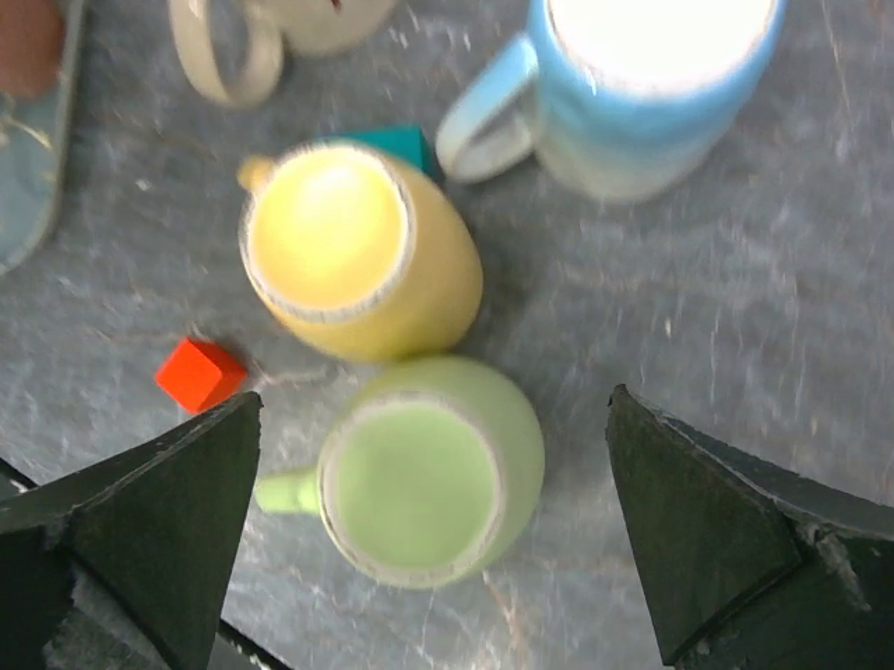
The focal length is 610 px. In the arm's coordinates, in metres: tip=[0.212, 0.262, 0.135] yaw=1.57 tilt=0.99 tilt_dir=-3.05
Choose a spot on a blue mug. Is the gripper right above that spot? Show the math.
Blue mug: pixel (618, 138)
Spot straight below the gripper: (448, 403)
Error right in the picture ≈ 0.055 m
Error up in the picture ≈ 0.090 m
Picture right, in the arm's axes = (cos(yaw), sin(yaw)) = (cos(1.57), sin(1.57)) = (0.001, 1.000)
Picture up, in the arm's axes = (-sin(yaw), cos(yaw)) = (-1.000, 0.001)
Move = error right × picture right + error up × picture up = 0.055 × (0.001, 1.000) + 0.090 × (-1.000, 0.001) = (-0.090, 0.055) m
New position = tip + move = (0.212, 0.262) + (-0.090, 0.055) = (0.122, 0.317) m
Length of the move = √((-0.090)² + 0.055²) = 0.105 m
Lined up (within 0.02 m)? 0.105 ≥ 0.02, so no
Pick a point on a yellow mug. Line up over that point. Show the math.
Yellow mug: pixel (358, 247)
Spot straight below the gripper: (448, 403)
Error right in the picture ≈ -0.027 m
Error up in the picture ≈ 0.047 m
Picture right, in the arm's axes = (cos(yaw), sin(yaw)) = (cos(1.57), sin(1.57)) = (0.001, 1.000)
Picture up, in the arm's axes = (-sin(yaw), cos(yaw)) = (-1.000, 0.001)
Move = error right × picture right + error up × picture up = -0.027 × (0.001, 1.000) + 0.047 × (-1.000, 0.001) = (-0.047, -0.027) m
New position = tip + move = (0.212, 0.262) + (-0.047, -0.027) = (0.165, 0.235) m
Length of the move = √((-0.047)² + (-0.027)²) = 0.054 m
Lined up already (within 0.02 m)? 0.054 ≥ 0.02, so no
